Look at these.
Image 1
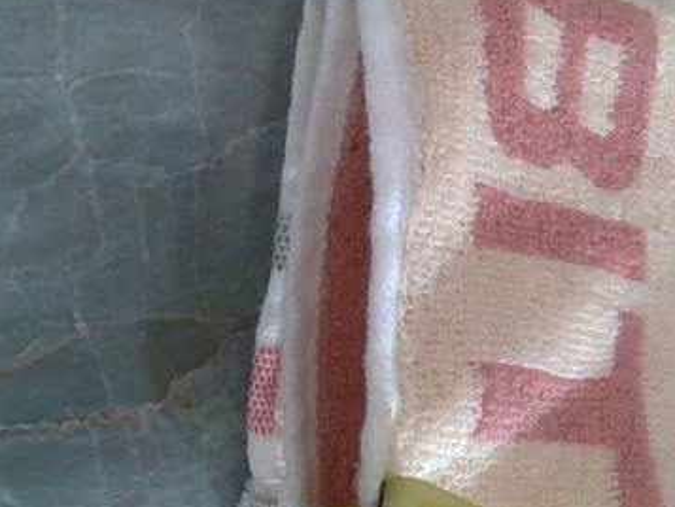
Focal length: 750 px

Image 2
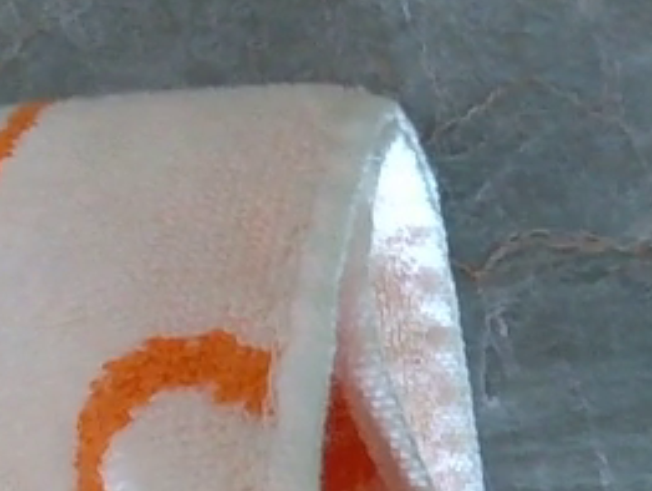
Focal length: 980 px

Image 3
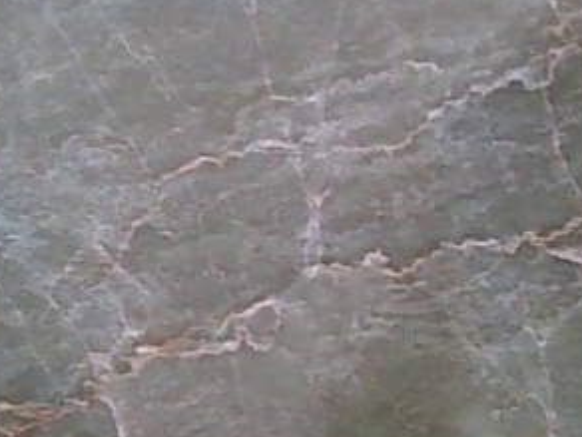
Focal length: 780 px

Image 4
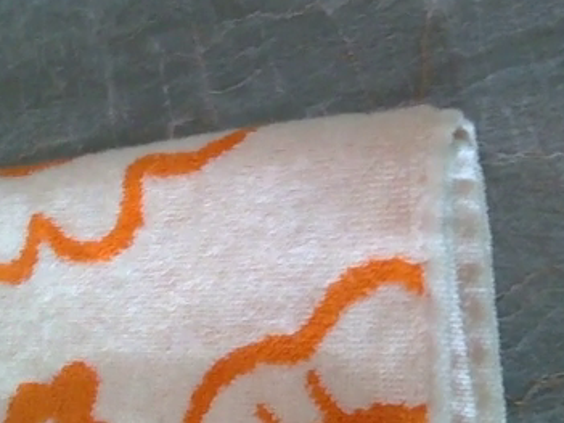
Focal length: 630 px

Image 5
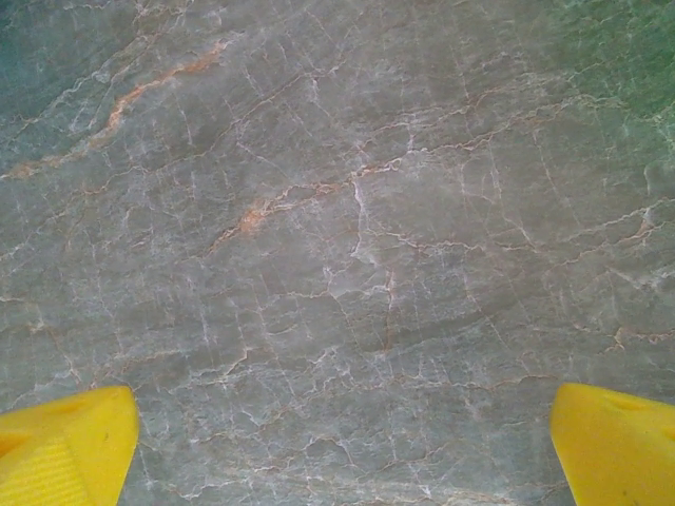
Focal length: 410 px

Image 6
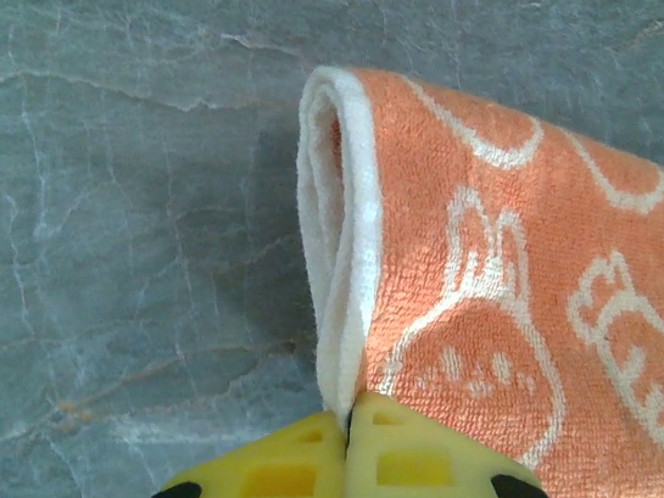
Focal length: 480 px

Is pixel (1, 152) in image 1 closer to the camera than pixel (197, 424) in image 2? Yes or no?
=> no
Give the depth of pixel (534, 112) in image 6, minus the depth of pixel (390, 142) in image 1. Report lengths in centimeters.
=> 7.5 cm
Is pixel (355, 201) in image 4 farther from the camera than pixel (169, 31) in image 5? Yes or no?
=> no
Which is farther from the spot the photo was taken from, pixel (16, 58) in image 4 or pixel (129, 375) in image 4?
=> pixel (16, 58) in image 4
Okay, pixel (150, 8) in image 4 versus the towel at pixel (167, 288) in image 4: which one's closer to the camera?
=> the towel at pixel (167, 288) in image 4
